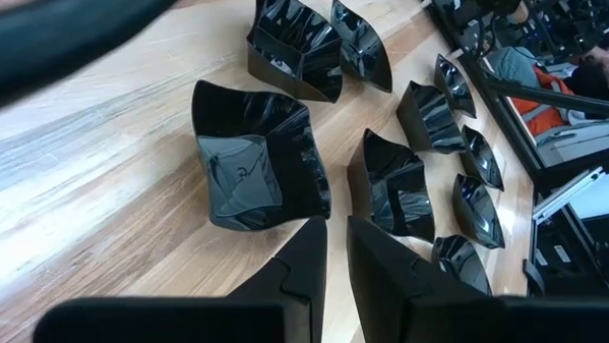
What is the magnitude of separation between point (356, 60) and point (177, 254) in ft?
0.839

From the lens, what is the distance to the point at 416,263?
0.071 metres

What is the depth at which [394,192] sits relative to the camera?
11.88 inches

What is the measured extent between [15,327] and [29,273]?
0.066 feet

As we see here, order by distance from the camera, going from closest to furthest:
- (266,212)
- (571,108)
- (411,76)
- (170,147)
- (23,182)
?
(23,182), (170,147), (266,212), (411,76), (571,108)

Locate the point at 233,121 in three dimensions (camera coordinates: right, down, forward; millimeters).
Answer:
(-46, -32, 212)

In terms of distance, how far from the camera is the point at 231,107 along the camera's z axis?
0.202 metres

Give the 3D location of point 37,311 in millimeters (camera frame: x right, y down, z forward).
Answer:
(-109, 57, 134)

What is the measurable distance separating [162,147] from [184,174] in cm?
2.0

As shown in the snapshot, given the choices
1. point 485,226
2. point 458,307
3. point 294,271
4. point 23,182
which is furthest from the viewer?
point 485,226

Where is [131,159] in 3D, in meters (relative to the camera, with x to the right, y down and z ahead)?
(-0.093, -0.007, 0.178)

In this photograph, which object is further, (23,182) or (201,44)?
(201,44)

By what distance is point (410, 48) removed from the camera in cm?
47.8

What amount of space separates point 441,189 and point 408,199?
0.113m

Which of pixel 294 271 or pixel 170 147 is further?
pixel 170 147

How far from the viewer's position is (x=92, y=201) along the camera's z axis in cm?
15.9

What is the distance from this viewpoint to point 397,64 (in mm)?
432

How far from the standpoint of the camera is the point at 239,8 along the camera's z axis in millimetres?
274

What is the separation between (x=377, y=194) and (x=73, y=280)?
0.219 m

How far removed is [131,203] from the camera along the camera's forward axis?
170 millimetres

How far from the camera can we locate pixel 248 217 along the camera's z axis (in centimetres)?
19.9

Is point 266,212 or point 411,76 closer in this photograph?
point 266,212

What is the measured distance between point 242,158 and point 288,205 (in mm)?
44
